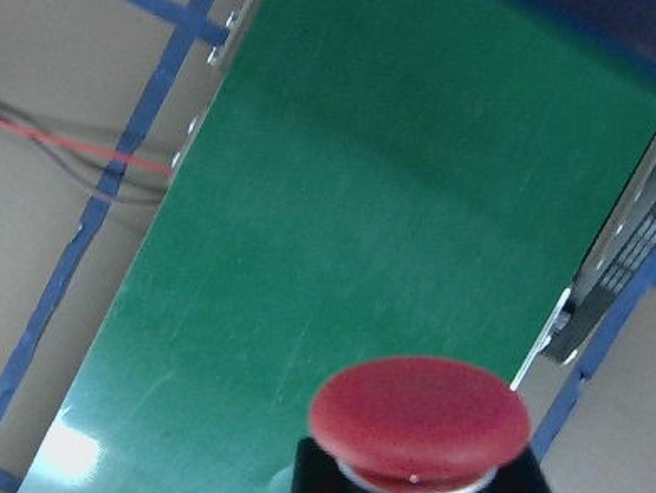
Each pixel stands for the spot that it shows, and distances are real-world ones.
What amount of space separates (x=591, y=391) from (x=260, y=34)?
0.748ft

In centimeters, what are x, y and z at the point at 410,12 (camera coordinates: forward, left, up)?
(27.8, -3.0, 8.5)

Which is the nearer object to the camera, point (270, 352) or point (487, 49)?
point (487, 49)

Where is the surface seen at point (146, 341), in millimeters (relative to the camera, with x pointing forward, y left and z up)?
(304, 69, -36)

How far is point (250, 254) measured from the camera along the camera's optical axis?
29.7 centimetres

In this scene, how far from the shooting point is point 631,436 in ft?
1.229

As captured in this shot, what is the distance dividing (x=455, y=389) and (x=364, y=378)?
18 mm

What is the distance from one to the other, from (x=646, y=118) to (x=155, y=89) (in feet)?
0.694

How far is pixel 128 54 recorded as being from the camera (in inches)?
13.94

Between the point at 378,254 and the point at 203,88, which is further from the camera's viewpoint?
the point at 203,88

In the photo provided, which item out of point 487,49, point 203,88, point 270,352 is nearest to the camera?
point 487,49

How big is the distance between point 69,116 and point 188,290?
0.386 ft

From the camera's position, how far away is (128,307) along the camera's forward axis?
30.2 centimetres

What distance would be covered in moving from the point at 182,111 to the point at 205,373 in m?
0.124

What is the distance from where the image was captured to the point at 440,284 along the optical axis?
0.294 metres

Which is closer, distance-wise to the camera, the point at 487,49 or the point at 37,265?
the point at 487,49

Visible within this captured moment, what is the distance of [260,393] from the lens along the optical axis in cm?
30.5

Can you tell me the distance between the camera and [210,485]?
312 millimetres

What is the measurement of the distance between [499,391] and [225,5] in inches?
10.08

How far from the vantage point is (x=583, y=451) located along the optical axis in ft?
1.237

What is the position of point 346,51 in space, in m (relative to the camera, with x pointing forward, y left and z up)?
(0.281, -0.007, 0.071)

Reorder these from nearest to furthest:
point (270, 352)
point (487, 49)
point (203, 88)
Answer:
point (487, 49), point (270, 352), point (203, 88)

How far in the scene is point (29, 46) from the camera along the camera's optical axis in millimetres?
356
